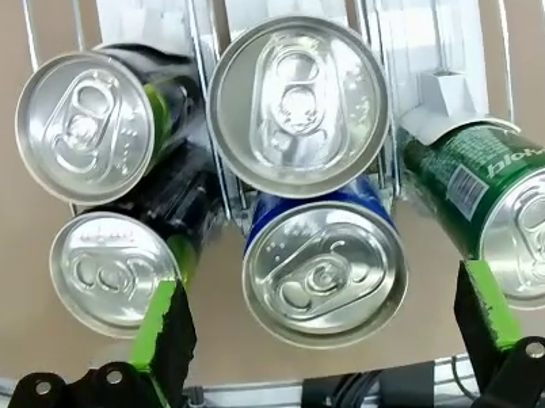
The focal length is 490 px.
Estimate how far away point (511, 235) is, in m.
0.141
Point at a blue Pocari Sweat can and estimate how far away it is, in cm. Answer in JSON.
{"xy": [326, 270], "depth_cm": 14.5}
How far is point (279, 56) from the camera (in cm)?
13.3
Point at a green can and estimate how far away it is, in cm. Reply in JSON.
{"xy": [518, 208], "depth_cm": 14.0}
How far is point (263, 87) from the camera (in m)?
0.134
